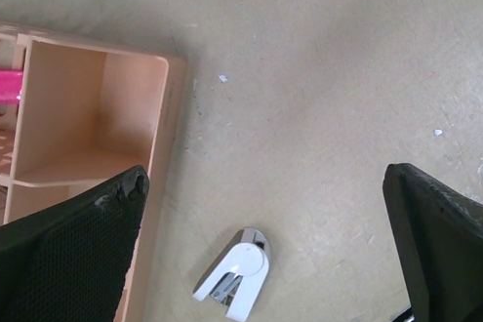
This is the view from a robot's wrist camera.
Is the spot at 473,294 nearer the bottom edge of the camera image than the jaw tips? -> Yes.
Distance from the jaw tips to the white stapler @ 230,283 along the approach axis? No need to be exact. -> 28 mm in the pointing direction.
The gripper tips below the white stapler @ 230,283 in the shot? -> No.
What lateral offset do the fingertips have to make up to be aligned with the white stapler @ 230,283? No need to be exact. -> 40 mm left to line up with the white stapler @ 230,283.
